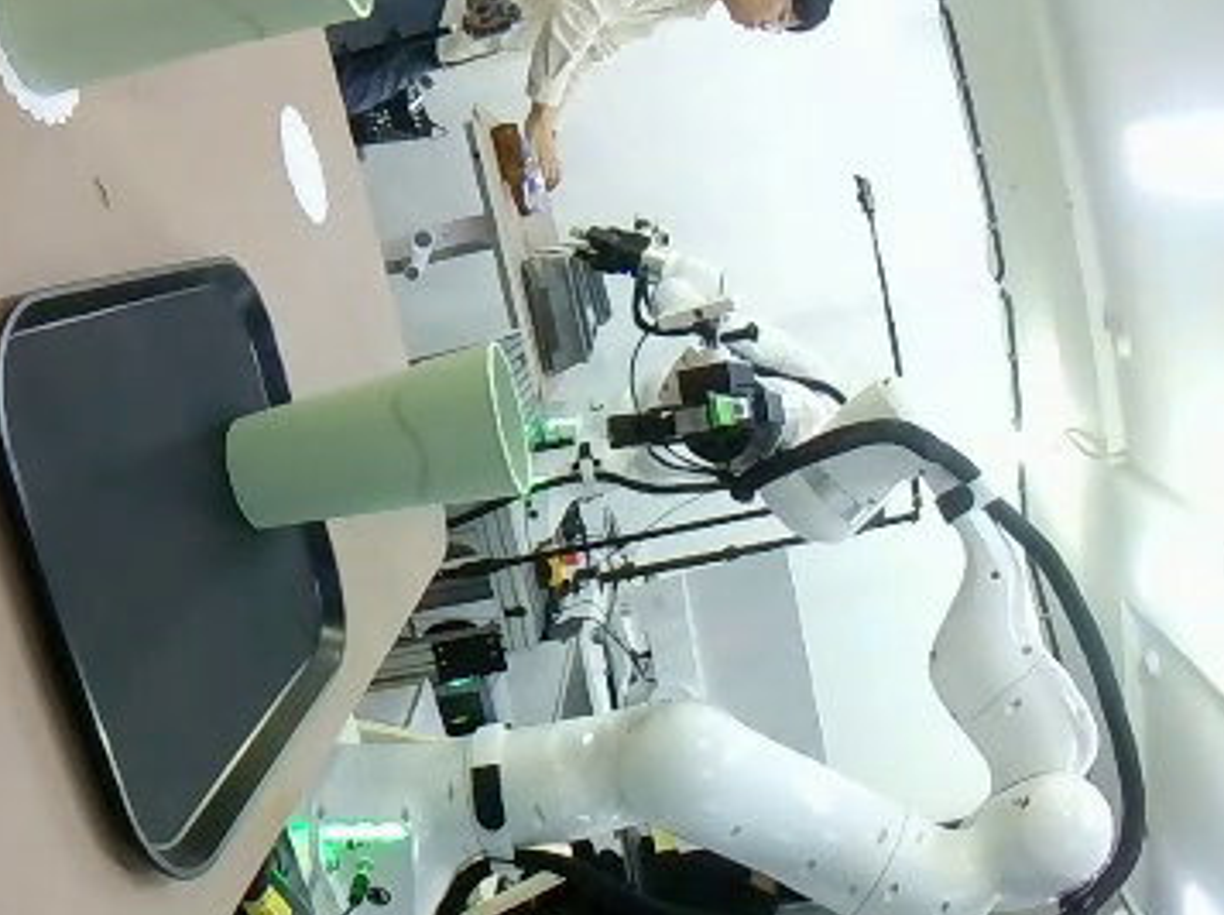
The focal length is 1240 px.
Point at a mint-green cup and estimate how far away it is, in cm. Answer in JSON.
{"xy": [430, 433], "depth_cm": 64.3}
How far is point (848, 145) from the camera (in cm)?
336.8
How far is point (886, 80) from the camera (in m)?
3.266
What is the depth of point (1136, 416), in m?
3.578
